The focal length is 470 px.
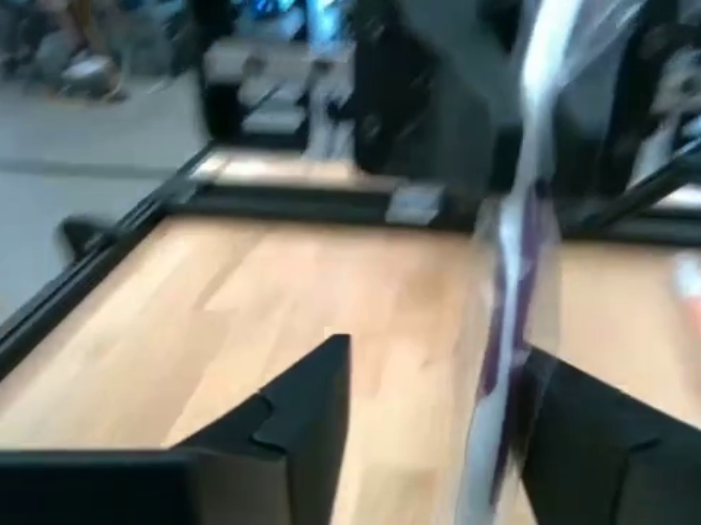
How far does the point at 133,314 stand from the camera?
0.442 metres

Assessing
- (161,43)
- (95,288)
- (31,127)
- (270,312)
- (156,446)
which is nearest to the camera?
(156,446)

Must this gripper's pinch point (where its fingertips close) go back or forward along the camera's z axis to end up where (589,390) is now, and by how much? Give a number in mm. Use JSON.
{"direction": "back", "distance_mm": 35}

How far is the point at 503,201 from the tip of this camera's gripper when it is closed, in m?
0.046

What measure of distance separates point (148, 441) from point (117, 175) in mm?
2750

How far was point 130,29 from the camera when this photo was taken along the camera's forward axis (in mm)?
4024

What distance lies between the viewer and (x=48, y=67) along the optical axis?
3.950m

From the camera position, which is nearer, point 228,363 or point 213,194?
point 228,363

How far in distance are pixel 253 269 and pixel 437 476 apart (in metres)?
0.280

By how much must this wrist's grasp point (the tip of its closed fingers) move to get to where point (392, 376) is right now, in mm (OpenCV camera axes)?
(17, 69, 257)

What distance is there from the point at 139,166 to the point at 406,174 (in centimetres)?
301.8

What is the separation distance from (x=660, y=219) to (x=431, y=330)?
0.998 ft

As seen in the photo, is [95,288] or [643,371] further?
[95,288]

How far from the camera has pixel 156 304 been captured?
454mm

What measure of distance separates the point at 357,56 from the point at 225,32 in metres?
0.049

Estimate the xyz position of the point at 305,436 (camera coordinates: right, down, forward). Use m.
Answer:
(-0.006, 0.025, 0.067)

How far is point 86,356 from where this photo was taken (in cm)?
40.2

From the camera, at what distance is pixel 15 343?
1.304 feet

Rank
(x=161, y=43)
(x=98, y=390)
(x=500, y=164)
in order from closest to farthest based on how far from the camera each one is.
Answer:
(x=500, y=164) < (x=98, y=390) < (x=161, y=43)

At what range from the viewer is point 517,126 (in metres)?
0.066

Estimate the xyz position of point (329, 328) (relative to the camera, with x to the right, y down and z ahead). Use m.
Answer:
(-0.018, 0.058, 0.413)

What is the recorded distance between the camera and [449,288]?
0.449 metres

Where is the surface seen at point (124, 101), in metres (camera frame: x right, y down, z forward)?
(-1.800, -1.290, 3.872)

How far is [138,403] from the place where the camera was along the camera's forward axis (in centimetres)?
36.0

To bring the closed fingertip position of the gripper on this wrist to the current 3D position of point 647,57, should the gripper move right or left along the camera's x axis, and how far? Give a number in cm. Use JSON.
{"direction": "right", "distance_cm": 5.7}

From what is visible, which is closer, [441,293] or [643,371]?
[643,371]

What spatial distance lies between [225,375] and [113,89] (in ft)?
13.910
